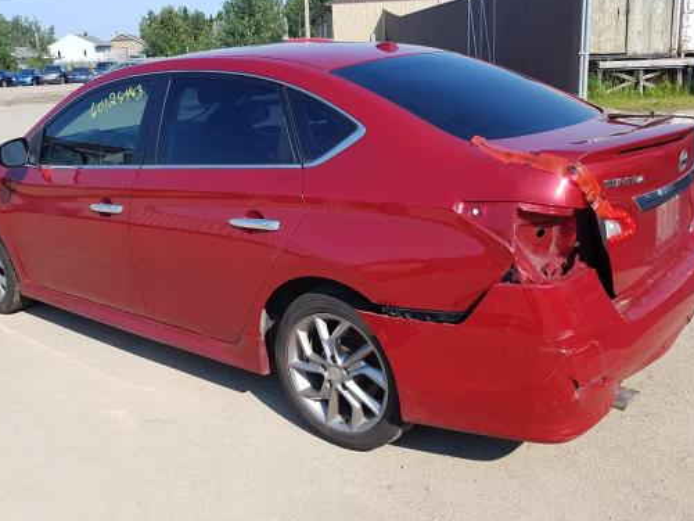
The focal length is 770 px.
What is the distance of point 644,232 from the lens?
117 inches

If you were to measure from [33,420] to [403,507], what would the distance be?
1954 millimetres

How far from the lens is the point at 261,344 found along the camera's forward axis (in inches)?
138

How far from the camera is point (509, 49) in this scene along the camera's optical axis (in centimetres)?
1989

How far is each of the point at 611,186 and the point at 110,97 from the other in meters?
2.74

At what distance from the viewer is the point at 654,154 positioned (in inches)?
117

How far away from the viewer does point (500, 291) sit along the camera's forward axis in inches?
105

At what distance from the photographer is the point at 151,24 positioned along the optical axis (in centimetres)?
6593

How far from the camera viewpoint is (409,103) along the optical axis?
124 inches

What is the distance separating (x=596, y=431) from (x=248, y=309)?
64.0 inches

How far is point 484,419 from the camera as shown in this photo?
2.86 metres

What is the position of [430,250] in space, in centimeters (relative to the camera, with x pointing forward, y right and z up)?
(278, 30, 4)

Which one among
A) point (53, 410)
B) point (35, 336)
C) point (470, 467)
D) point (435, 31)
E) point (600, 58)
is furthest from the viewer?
point (435, 31)

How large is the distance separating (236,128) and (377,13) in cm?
6108

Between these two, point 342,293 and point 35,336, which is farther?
point 35,336

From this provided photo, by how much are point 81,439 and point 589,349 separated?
233cm

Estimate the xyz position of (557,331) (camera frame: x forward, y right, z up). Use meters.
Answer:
(2.61, 0.71, -0.24)

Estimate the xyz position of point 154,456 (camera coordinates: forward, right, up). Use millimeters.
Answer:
(3391, -861, -876)

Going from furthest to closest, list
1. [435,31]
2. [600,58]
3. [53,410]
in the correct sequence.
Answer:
[435,31]
[600,58]
[53,410]

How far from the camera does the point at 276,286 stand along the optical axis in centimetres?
330

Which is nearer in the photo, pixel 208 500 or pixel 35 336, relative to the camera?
pixel 208 500

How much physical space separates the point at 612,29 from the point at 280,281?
15589mm

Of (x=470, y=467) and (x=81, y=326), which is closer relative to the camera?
(x=470, y=467)
